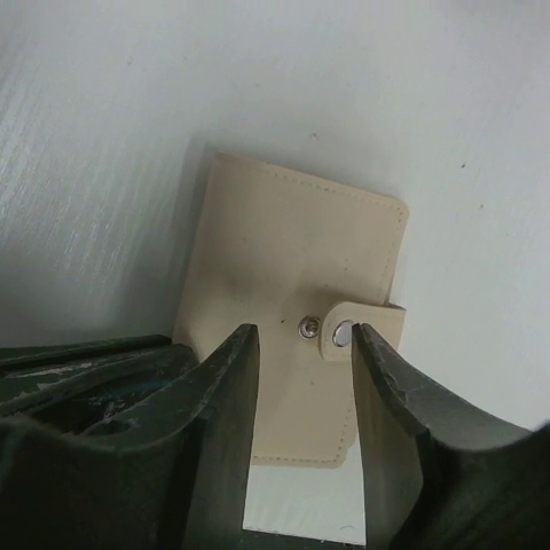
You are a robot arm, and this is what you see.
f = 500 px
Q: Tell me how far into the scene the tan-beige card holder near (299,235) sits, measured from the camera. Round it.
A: roughly 0.17m
